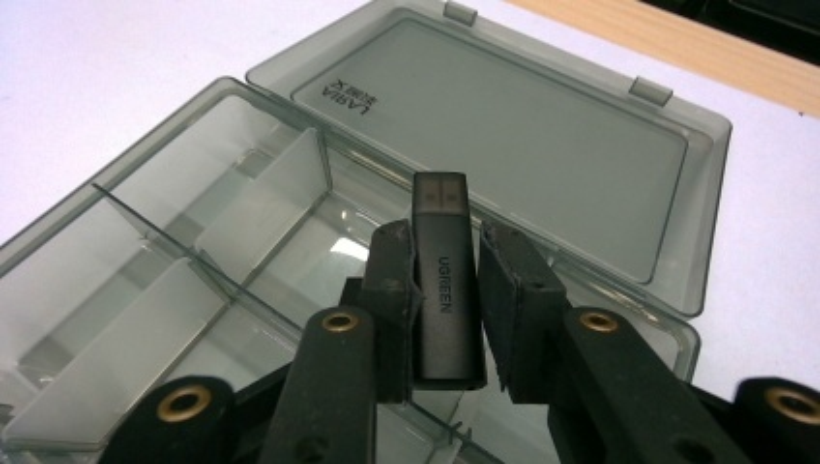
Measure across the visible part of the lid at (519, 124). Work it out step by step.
Real span ≈ 21.6 cm
Edges: (333, 25), (712, 228)
Span in pixels = sqrt((712 - 333)^2 + (228 - 25)^2) = 430 px
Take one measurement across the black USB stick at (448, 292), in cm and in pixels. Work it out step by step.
Real span ≈ 5.0 cm
Edges: (447, 172), (449, 389)
Span in pixels = sqrt((449 - 447)^2 + (389 - 172)^2) = 217 px
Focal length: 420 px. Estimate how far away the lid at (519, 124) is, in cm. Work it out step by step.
Distance from the camera = focal length * real span / span in pixels = 420 * 21.6 / 430 = 21.1 cm
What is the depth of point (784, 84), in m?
0.269
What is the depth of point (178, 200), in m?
0.179
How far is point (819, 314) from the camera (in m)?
0.176
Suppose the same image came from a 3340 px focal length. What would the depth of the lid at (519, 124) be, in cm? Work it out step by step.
Distance from the camera = focal length * real span / span in pixels = 3340 * 21.6 / 430 = 167.8 cm
